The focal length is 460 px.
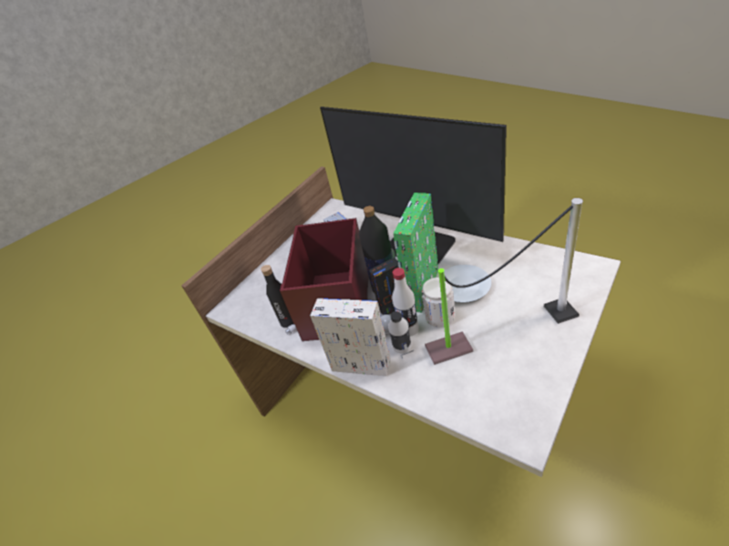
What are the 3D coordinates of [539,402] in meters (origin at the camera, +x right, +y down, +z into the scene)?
(0.424, 0.315, 1.119)

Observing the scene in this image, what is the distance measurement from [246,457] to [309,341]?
30.52 inches

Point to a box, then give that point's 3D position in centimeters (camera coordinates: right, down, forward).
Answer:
[352,336], at (-3.1, 16.0, 116.6)

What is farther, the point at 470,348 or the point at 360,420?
the point at 360,420

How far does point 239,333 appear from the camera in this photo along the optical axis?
1502 mm

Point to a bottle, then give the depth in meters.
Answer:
(374,241), 1.336 meters

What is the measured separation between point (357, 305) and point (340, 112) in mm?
657

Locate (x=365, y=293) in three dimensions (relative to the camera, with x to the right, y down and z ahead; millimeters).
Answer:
(4, 65, 1469)

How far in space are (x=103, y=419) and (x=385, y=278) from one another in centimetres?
164.9

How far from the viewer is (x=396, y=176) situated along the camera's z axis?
4.852 feet

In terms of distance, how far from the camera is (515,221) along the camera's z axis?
104.67 inches

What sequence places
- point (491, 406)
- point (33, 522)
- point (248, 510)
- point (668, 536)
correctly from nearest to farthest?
point (491, 406), point (668, 536), point (248, 510), point (33, 522)

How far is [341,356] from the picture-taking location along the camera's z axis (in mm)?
1238

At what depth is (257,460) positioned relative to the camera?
184.7 centimetres

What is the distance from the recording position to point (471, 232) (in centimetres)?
145.5

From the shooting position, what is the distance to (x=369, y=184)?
1575mm

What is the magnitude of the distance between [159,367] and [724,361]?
2499 mm

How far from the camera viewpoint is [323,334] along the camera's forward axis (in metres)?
1.19
